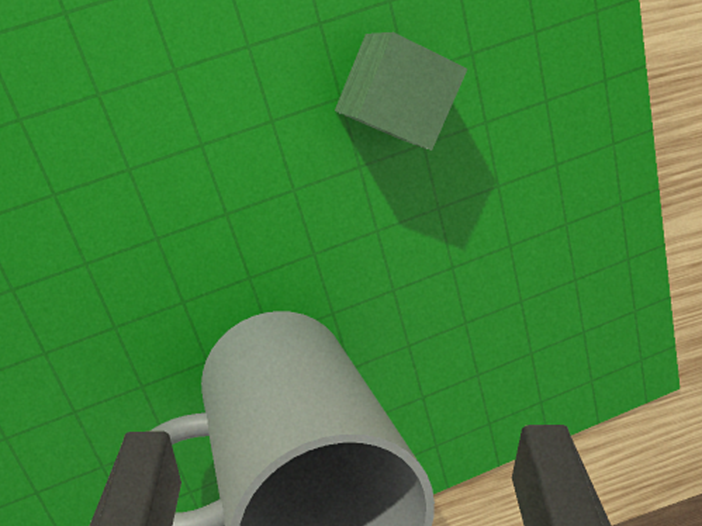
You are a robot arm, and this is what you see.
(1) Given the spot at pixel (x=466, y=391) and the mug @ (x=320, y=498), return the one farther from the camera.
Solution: The spot at pixel (x=466, y=391)
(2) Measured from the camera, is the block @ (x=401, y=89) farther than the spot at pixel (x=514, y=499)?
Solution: No
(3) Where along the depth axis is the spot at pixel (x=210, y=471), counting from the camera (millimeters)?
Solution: 329 mm
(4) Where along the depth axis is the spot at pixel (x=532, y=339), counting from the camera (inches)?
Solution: 14.2 in
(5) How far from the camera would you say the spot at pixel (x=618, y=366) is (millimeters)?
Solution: 381 mm
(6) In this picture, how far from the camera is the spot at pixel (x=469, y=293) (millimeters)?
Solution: 340 mm
